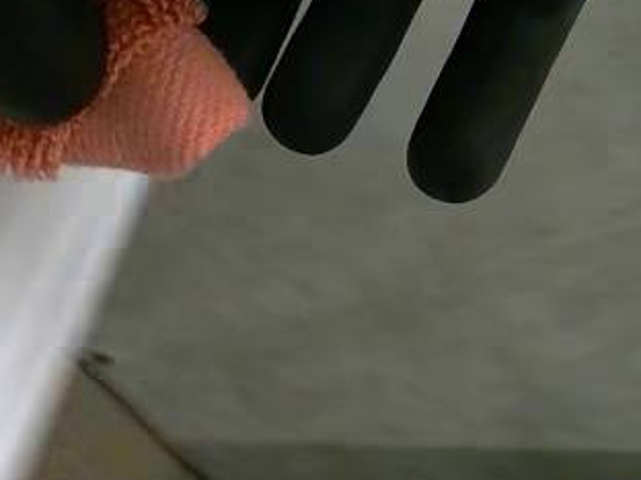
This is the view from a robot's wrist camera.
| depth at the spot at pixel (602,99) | 80.7 cm |
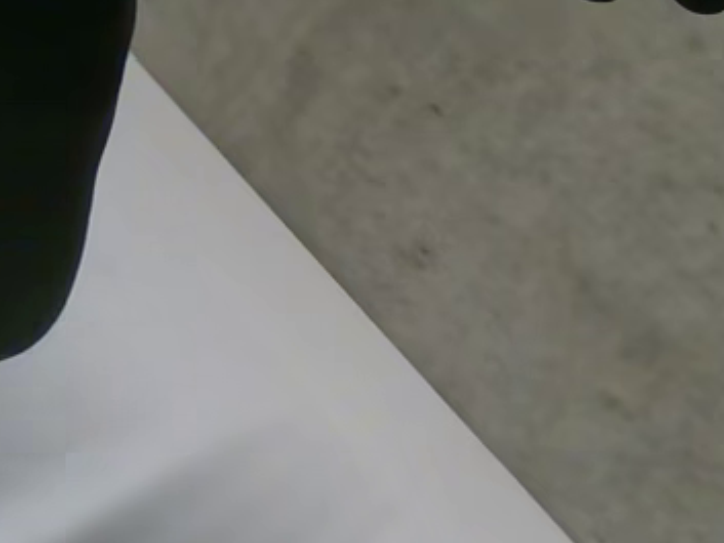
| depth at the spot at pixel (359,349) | 65.6 cm |
